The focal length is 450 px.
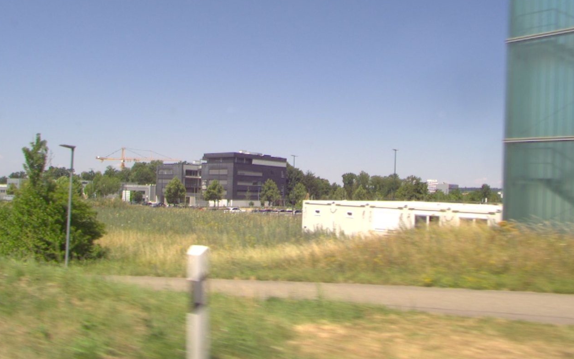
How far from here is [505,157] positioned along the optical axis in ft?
53.3

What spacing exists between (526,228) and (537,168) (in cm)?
207

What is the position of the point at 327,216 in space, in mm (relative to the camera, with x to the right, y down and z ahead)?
(3130, 2835, 35769)

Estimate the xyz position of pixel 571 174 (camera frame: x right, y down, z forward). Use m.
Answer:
(9.26, -0.16, 14.95)

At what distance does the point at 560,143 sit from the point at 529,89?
2.03m

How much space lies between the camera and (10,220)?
21.4 metres

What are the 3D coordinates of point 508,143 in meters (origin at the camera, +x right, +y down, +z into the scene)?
(7.82, -1.21, 16.18)

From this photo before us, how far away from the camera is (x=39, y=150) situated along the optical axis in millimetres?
20534

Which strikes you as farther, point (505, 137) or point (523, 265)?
point (505, 137)

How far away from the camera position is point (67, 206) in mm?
19916

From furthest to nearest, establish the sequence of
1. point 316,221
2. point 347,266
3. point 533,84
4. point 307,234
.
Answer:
1. point 316,221
2. point 307,234
3. point 533,84
4. point 347,266

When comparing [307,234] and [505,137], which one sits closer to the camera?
[505,137]

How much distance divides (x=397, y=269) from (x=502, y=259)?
2.84m

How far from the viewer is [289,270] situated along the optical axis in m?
15.0

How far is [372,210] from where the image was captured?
3320 cm

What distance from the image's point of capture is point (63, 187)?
2159 centimetres

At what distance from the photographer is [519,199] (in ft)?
52.0

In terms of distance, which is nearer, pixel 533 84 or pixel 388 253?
pixel 388 253

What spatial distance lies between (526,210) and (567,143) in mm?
2484

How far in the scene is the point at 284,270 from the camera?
49.6ft

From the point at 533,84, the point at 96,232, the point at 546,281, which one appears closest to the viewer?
the point at 546,281

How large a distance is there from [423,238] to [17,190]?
18.0 meters

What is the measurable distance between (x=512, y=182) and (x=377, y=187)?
204 ft
